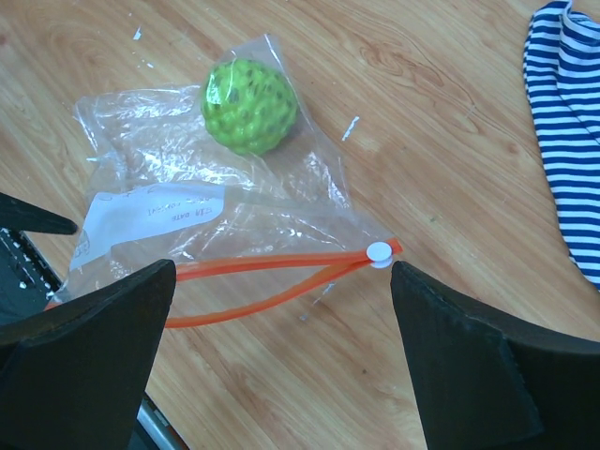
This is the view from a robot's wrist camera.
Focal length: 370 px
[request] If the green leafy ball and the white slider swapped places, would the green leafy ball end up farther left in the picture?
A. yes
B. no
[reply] B
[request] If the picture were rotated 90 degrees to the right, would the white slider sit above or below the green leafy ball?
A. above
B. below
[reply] B
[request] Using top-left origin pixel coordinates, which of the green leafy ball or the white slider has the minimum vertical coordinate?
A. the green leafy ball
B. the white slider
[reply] A
